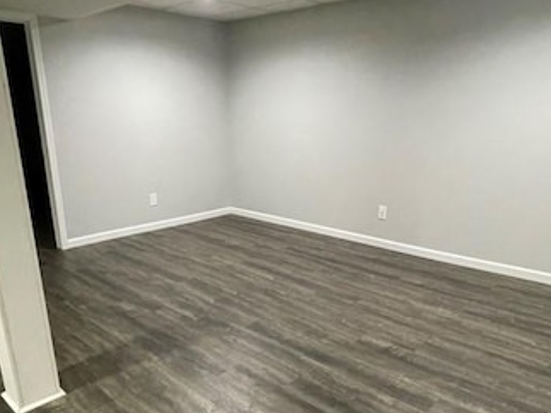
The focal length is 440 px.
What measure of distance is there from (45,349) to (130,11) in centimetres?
420

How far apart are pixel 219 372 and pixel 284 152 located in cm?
369

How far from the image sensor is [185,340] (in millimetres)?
2896

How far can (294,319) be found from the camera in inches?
126

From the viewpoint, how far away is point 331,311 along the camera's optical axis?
334 cm

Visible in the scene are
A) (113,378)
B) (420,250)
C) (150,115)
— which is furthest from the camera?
(150,115)

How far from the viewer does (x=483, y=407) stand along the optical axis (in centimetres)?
221

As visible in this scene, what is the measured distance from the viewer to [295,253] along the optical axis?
187 inches

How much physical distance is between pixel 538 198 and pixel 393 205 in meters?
1.36

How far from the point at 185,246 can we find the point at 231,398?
2.88 meters

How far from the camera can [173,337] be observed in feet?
9.64

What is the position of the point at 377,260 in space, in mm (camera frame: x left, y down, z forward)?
(-1040, 582, 4522)

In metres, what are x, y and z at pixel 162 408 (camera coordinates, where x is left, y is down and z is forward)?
(0.59, 1.06, 2.18)

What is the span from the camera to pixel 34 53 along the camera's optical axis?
459 cm

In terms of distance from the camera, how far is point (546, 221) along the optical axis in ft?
12.5

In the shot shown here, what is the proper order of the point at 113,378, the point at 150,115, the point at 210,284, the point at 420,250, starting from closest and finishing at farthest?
1. the point at 113,378
2. the point at 210,284
3. the point at 420,250
4. the point at 150,115

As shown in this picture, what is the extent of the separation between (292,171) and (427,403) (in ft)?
12.5

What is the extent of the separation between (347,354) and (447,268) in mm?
1975

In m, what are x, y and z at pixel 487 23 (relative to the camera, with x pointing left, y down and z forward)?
(-1.78, -1.50, 4.03)

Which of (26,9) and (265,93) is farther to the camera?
(265,93)

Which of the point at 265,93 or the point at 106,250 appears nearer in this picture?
the point at 106,250

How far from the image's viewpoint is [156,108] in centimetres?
558
